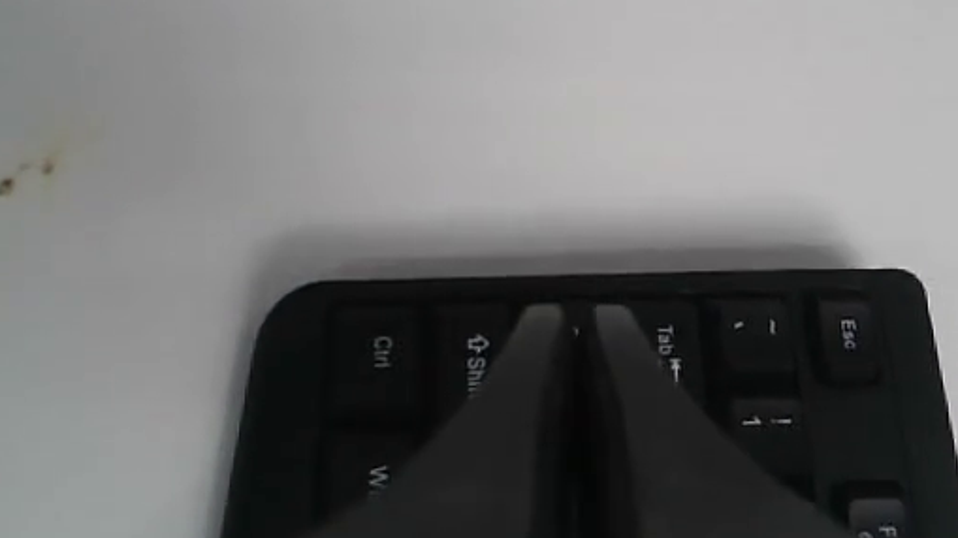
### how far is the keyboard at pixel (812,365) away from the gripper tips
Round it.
Approximately 8 cm

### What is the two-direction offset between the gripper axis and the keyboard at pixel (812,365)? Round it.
Right 5 cm / down 3 cm

